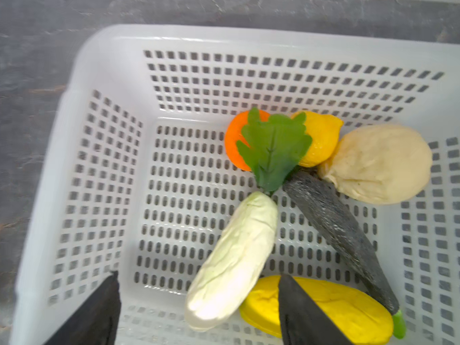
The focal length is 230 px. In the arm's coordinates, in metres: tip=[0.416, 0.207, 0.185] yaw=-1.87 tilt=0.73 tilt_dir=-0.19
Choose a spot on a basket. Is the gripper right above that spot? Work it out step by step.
Basket: pixel (99, 69)
Spot straight below the gripper: (210, 247)
Offset right in the image ~ -0.089 m
Offset up in the image ~ 0.143 m
Image right, in the arm's axes = (cos(yaw), sin(yaw)) = (cos(-1.87), sin(-1.87)) = (-0.295, -0.956)
Image up, in the arm's axes = (-sin(yaw), cos(yaw)) = (0.956, -0.295)
Move = offset right * image right + offset up * image up = -0.089 * (-0.295, -0.956) + 0.143 * (0.956, -0.295) = (0.163, 0.043) m
Target = tip + move = (0.416, 0.207) + (0.163, 0.043) = (0.579, 0.250) m
Length of the move = sqrt(0.163**2 + 0.043**2) = 0.169 m
Lined up (within 0.02 m)? 0.169 >= 0.02, so no
